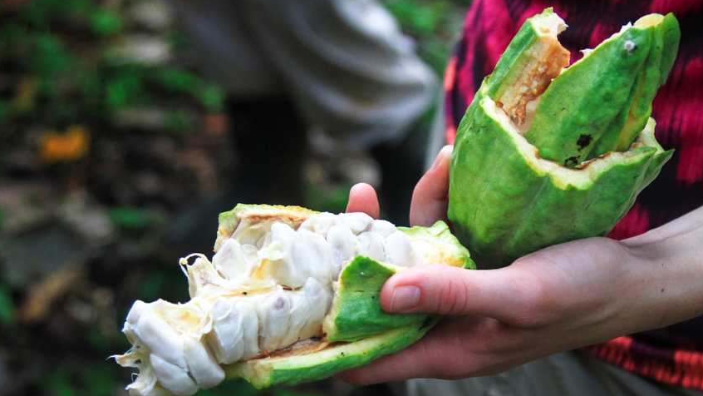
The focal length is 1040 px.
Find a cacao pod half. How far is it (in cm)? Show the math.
Location: (282, 302)
Endpoints: (118, 362), (454, 240)
Span in pixels = sqrt((454 - 118)**2 + (362 - 240)**2) = 357 px
True span ~ 17.0 cm
Distance from the camera = focal length * true span / span in pixels = 1040 * 17.0 / 357 = 49.5 cm
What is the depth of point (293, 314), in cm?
49.0
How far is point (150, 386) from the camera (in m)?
0.477
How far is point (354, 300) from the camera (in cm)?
48.5
